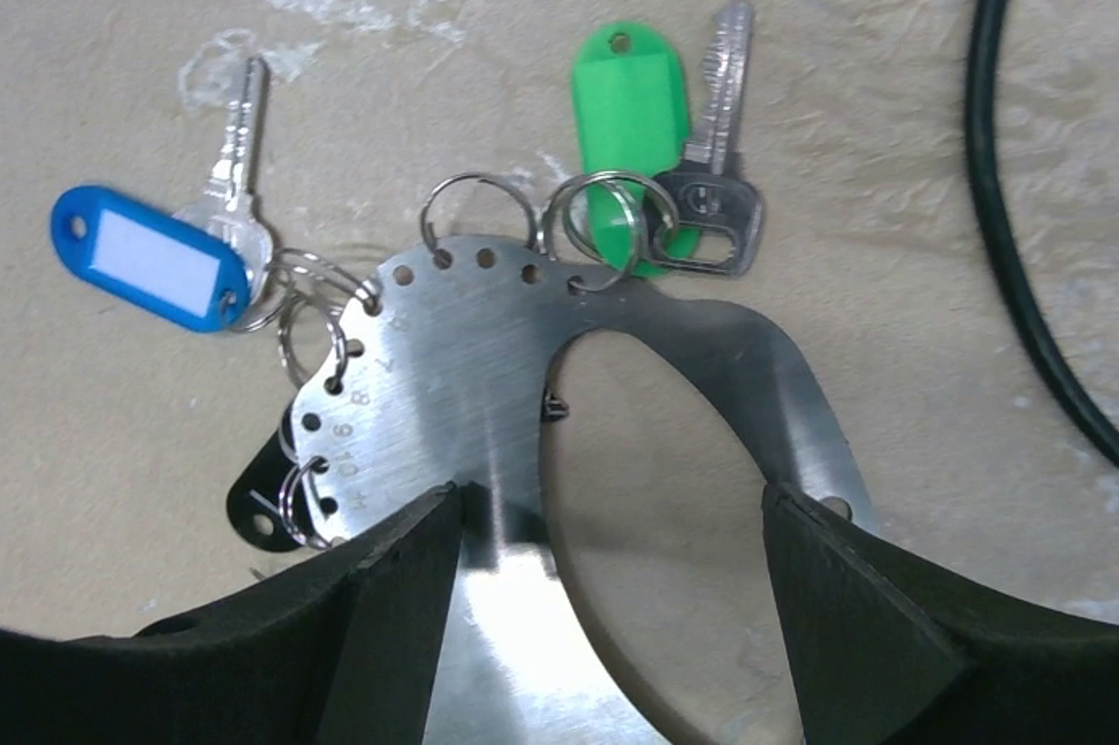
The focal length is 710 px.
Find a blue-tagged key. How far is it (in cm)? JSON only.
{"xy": [144, 256], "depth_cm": 15.4}
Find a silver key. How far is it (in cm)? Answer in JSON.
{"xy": [222, 212], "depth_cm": 15.5}
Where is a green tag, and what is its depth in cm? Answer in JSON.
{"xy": [626, 70], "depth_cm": 13.8}
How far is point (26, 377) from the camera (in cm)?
17.0
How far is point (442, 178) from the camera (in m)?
0.149
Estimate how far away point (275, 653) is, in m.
0.070
